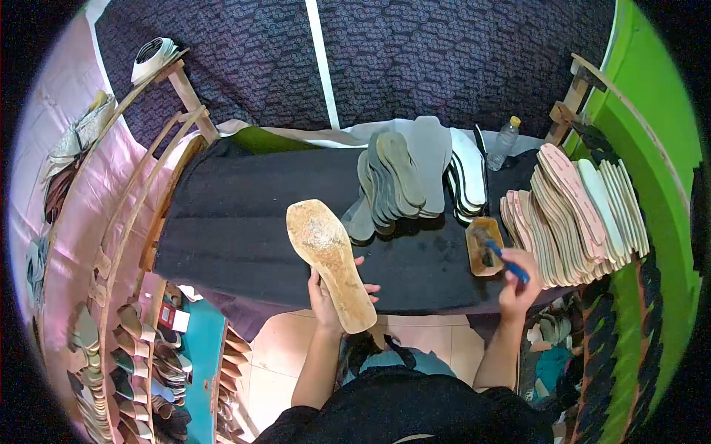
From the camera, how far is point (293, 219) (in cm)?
37.5

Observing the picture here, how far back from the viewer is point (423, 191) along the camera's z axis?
47.6 centimetres

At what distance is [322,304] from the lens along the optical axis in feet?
1.059

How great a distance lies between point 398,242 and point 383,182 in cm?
14.2

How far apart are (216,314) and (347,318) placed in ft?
2.270

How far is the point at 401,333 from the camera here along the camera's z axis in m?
1.192

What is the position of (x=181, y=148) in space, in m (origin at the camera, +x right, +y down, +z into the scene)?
(-0.809, -0.321, 0.753)

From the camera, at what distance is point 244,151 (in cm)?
77.0

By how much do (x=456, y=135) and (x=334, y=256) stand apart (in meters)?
0.507

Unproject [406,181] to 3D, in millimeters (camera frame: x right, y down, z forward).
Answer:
(97, -82, 480)

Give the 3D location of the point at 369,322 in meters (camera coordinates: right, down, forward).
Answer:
(0.014, 0.167, 0.344)

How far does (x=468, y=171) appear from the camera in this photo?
0.519 metres

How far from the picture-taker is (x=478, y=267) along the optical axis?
0.431 metres

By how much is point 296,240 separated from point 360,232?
175 mm

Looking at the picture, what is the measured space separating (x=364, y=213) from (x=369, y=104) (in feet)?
1.428

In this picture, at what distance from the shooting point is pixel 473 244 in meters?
0.445

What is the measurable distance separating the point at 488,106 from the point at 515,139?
231 millimetres

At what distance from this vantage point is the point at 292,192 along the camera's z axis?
0.639m
